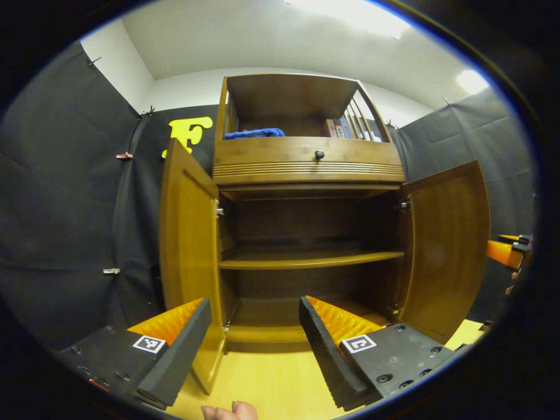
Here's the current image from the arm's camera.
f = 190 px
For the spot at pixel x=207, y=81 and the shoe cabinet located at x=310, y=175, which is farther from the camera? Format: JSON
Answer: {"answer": "spot at pixel x=207, y=81"}
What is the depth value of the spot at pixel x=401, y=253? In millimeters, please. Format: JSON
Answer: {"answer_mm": 459}
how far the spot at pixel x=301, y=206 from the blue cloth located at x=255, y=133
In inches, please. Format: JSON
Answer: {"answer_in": 17.7}
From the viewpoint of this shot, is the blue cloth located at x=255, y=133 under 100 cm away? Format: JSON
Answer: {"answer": true}
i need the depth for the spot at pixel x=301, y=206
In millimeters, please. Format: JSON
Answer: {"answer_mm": 869}
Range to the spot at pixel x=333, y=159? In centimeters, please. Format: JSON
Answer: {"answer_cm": 49.6}
